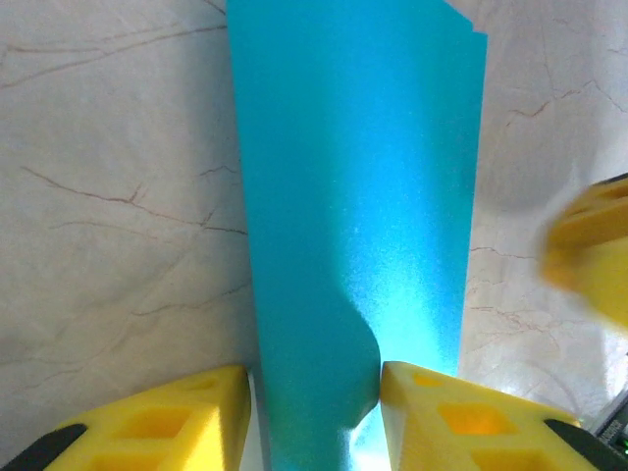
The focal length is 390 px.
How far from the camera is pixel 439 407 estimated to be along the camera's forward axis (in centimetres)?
6.9

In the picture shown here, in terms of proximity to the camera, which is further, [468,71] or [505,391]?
[505,391]

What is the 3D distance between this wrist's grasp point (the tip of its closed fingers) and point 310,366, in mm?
6

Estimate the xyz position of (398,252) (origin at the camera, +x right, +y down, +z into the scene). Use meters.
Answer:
(0.024, 0.004, 0.103)

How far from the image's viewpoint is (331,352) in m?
0.091

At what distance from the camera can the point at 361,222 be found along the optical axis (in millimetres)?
90

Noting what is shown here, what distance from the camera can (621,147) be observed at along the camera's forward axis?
0.673 feet

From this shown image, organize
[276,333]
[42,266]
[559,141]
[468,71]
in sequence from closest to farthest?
[42,266], [276,333], [468,71], [559,141]

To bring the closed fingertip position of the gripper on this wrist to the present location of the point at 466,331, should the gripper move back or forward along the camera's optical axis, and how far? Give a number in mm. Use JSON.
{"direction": "forward", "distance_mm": 58}

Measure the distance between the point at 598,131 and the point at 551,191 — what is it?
4.7 cm

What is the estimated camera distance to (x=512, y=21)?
12.4 centimetres

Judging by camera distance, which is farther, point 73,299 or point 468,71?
point 468,71

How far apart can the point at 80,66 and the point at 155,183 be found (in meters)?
0.022

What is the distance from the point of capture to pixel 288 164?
77 millimetres

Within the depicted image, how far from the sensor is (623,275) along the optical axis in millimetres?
81

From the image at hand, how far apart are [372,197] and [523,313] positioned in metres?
0.131

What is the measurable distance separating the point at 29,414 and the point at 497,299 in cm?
15.8

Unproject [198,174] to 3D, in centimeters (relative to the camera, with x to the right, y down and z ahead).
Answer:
(-2.2, -1.2, 7.6)

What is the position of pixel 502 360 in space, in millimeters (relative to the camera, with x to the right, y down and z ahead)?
(90, 57, 177)

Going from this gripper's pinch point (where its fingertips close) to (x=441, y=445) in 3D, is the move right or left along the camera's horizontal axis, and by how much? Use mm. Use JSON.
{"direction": "right", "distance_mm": 19}

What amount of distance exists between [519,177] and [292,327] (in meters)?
0.115

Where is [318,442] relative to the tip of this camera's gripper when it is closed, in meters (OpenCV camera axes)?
(0.002, 0.016, 0.003)

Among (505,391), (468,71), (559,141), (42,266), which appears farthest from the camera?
(505,391)

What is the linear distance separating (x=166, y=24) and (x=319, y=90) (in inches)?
1.17

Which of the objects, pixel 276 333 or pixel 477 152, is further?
pixel 477 152

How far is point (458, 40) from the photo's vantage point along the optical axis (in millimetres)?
104

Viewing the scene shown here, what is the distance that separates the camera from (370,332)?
0.098 meters
